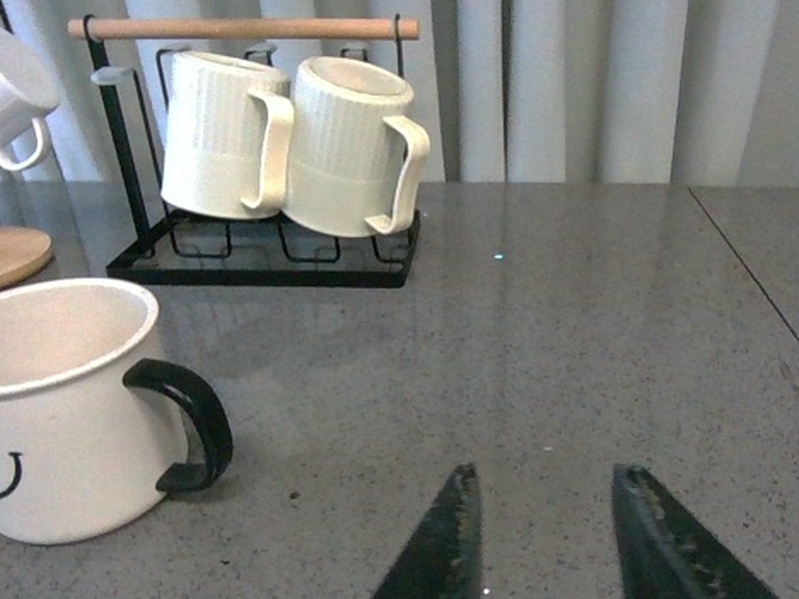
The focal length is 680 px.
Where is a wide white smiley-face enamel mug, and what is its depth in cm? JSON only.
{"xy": [31, 412], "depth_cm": 25.2}
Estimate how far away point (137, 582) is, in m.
0.279
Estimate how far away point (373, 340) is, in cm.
45.0
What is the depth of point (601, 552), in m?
0.290
